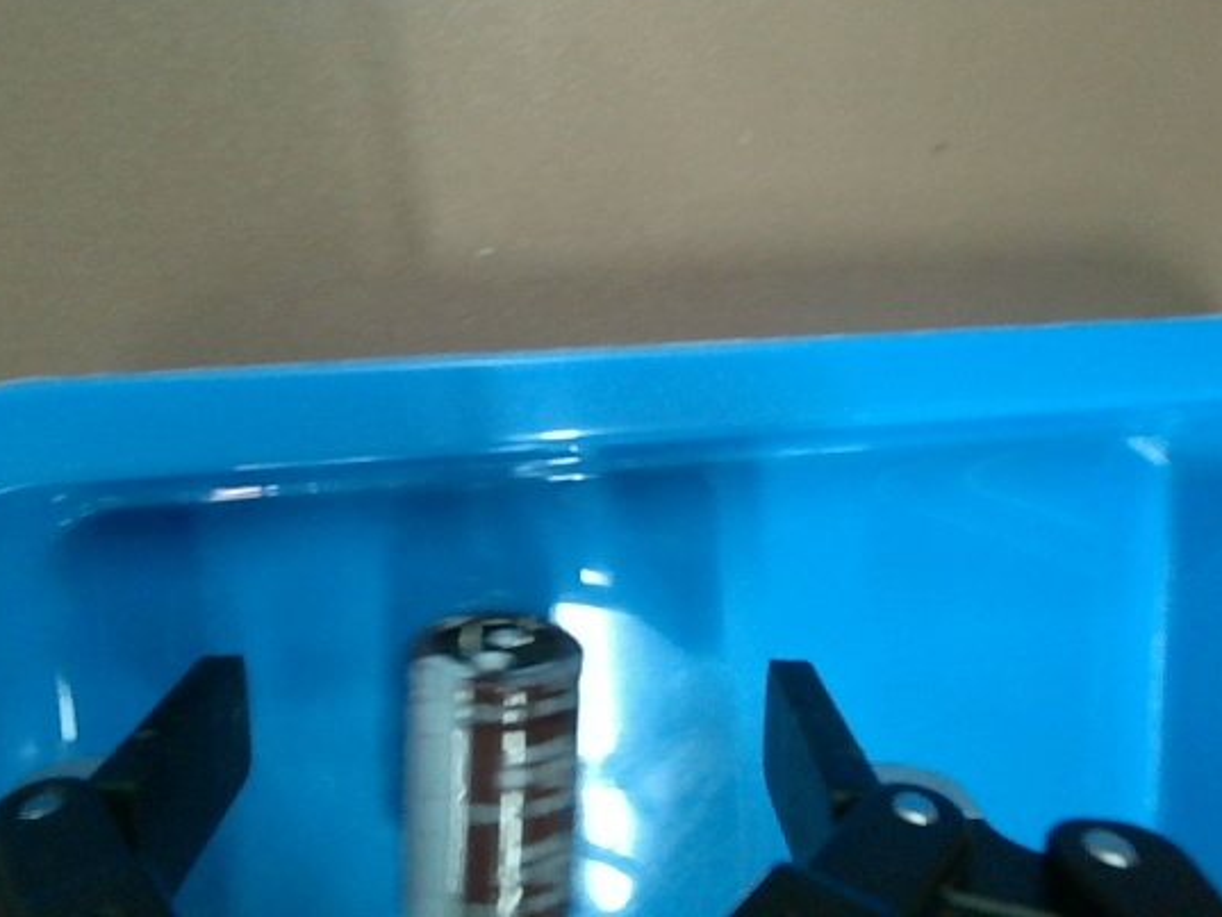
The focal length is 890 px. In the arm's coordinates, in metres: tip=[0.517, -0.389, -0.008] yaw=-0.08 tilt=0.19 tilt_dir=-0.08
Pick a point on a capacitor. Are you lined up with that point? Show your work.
Capacitor: at (494, 676)
Where the gripper would land: (504, 713)
Gap right in the image ~ -0.005 m
Gap up in the image ~ 0.021 m
Image right, in the arm's axes = (cos(yaw), sin(yaw)) = (cos(-0.08), sin(-0.08)) = (0.997, -0.080)
Image up, in the arm's axes = (-sin(yaw), cos(yaw)) = (0.080, 0.997)
Move = gap right * image right + gap up * image up = -0.005 * (0.997, -0.080) + 0.021 * (0.080, 0.997) = (-0.003, 0.021) m
New position = tip + move = (0.517, -0.389) + (-0.003, 0.021) = (0.514, -0.368) m
Distance to move = sqrt((-0.003)**2 + 0.021**2) = 0.021 m
Lined up (within 0.02 m)? 0.021 >= 0.02, so no
